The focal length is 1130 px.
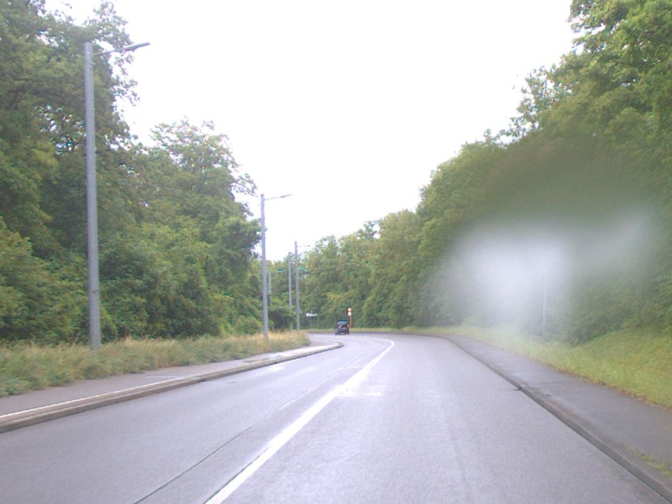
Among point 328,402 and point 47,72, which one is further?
point 47,72

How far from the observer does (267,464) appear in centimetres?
1178

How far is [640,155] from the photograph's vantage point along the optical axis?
3141 centimetres

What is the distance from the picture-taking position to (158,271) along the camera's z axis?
4631 cm

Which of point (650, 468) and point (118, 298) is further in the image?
point (118, 298)

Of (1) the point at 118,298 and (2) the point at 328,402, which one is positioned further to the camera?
(1) the point at 118,298

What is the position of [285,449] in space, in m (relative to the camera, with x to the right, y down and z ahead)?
(-0.58, 2.18, 13.12)

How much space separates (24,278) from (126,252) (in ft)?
31.5

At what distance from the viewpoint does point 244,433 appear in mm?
15331

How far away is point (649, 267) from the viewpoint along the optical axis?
3275 cm

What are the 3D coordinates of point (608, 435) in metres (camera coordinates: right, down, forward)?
(3.14, 2.02, 12.74)

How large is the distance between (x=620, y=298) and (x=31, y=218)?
22.4 metres

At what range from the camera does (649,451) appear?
36.0 feet

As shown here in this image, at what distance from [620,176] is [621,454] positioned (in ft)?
87.5

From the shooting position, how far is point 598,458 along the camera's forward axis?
1142cm

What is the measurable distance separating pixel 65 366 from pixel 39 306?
1197cm

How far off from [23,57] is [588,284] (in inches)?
905

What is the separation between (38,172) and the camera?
44504 mm

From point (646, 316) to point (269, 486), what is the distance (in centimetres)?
2400

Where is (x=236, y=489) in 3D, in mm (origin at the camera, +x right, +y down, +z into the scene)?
(-856, 1973, 9844)

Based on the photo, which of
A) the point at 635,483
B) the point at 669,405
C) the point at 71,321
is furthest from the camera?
the point at 71,321

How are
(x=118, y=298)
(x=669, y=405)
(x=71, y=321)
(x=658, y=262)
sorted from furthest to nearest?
(x=118, y=298), (x=71, y=321), (x=658, y=262), (x=669, y=405)

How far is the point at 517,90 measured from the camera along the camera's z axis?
6390 cm
